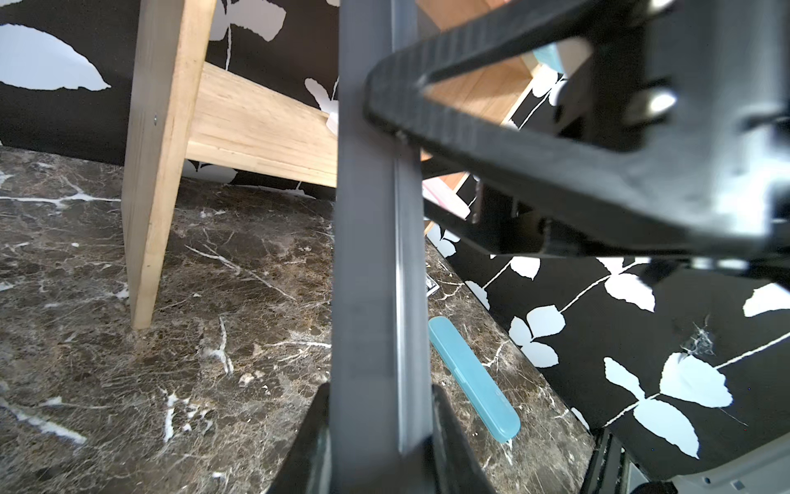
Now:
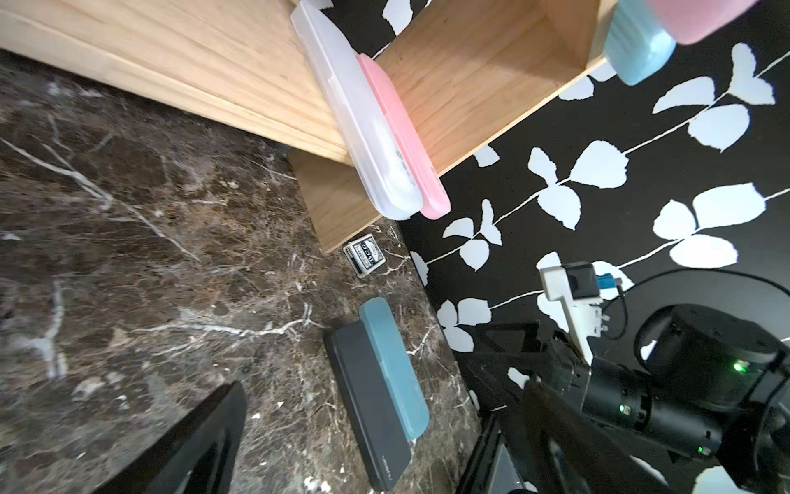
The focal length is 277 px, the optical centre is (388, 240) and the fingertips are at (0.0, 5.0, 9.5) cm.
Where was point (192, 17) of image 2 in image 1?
[281, 137]
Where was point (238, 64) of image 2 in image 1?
[305, 151]
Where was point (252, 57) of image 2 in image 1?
[311, 147]
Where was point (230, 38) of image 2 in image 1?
[299, 141]
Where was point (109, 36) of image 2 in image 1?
[255, 151]
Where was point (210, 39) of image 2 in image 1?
[292, 144]
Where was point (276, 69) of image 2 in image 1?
[325, 150]
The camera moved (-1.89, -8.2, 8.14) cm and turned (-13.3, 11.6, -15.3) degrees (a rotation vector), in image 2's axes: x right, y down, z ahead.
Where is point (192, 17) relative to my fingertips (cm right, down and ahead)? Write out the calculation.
In image 1: (281, 137)
Lens distortion: small
Without the rotation = (281, 137) rotated by (13.3, -11.6, 15.3) degrees = (239, -2)
Shift in x = 239 - 192 = 47 px
Pixels from centre = 239 - 388 = -149 px
Depth = (focal length * move right - pixels from centre * move ahead) / shift = (277 * (-1.89) - (-149) * 8.14) / 47 = (-523.53 - (-1212.86)) / 47 = 689.33 / 47 = 14.7 cm
Right of the camera ≈ -10.4 cm
Down from the camera ≈ -11.1 cm
Offset = (right, down, depth) - fingertips = (-10.4, -11.1, 14.7) - (0.0, 5.0, 9.5) = (-10.4, -16.1, 5.2) cm
Would the fingertips close on that exact spot? no
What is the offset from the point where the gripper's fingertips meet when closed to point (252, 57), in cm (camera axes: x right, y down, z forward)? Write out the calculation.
In image 1: (311, 147)
Lens distortion: small
Without the rotation = (311, 147) rotated by (13.3, -11.6, 15.3) degrees = (276, 27)
Shift in y = 27 - 57 = -30 px
Pixels from centre = 27 - 240 = -213 px
Depth = (focal length * move down - pixels from centre * move ahead) / shift = (277 * (-8.2) - (-213) * 8.14) / (-30) = (-2271.4 - (-1733.82)) / (-30) = -537.58 / (-30) = 17.9 cm
Right of the camera ≈ -8.8 cm
Down from the camera ≈ -11.0 cm
Offset = (right, down, depth) - fingertips = (-8.8, -11.0, 17.9) - (0.0, 5.0, 9.5) = (-8.8, -16.0, 8.4) cm
Would the fingertips close on that exact spot? no
